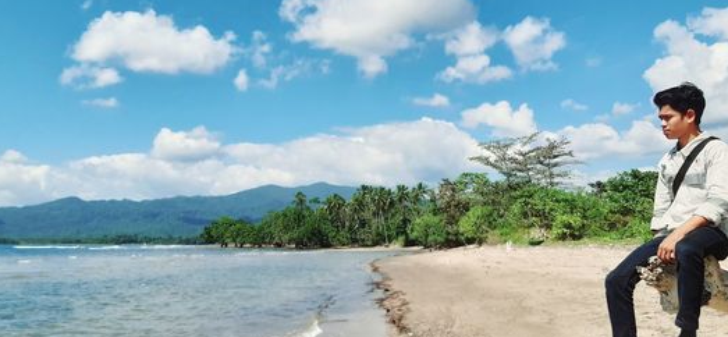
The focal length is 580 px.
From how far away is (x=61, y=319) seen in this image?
18.2m

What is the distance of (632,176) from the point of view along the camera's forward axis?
44357mm

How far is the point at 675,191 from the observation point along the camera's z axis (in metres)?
4.16

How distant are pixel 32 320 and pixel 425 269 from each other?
23147 mm

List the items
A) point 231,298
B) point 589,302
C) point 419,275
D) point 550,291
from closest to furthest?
point 589,302, point 550,291, point 231,298, point 419,275

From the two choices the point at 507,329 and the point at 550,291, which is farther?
the point at 550,291

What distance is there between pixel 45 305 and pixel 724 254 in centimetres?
2408

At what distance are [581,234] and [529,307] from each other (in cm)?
3481

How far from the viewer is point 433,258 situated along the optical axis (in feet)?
166

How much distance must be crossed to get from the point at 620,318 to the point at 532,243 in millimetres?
49796

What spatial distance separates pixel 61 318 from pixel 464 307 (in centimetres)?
1260

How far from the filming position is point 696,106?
163 inches

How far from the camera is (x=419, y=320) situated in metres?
14.0

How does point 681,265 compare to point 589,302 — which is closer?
point 681,265

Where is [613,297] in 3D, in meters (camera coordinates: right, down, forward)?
(1.80, 0.93, 4.21)

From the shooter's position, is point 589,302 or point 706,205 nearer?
point 706,205

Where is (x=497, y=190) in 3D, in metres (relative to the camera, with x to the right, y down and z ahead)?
(17.95, 2.89, 77.94)

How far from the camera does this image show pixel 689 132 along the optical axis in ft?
13.7

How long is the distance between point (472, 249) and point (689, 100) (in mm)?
52306

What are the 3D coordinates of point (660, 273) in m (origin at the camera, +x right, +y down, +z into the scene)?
(1.98, 0.70, 3.87)

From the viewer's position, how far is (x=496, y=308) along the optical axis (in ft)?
48.6

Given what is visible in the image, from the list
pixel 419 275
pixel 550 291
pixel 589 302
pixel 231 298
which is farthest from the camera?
pixel 419 275

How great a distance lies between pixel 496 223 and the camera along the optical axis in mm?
68576
